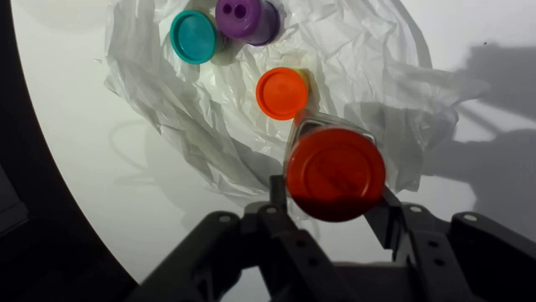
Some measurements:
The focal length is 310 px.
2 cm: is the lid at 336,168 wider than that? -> yes
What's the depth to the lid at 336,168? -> about 5.4 in
